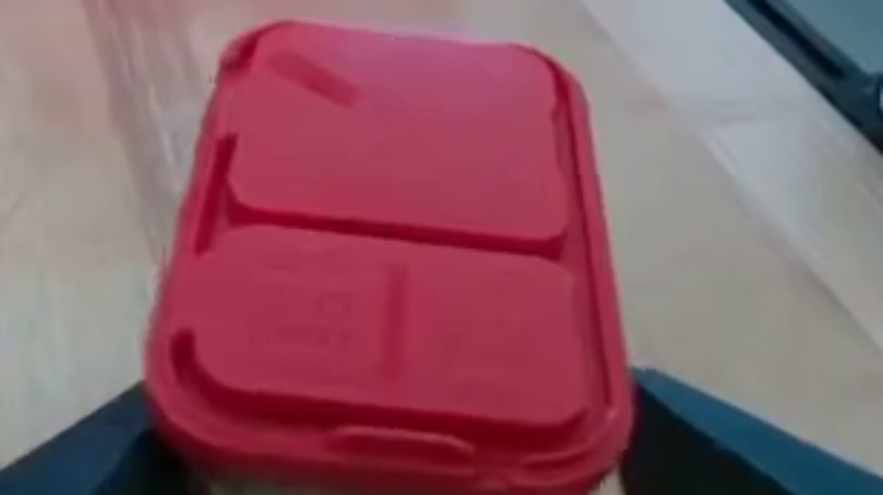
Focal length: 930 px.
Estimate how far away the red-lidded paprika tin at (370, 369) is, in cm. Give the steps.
Real size ≈ 4.4 cm
Edges: (151, 346), (628, 397)
Size in the image = √((628 - 151)² + (397 - 346)²) = 480 px
Distance from the camera = focal length · real size / size in the image = 930 · 4.4 / 480 = 8.5 cm
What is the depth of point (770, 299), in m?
0.20
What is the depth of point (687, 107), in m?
0.24
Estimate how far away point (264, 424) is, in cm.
8.3
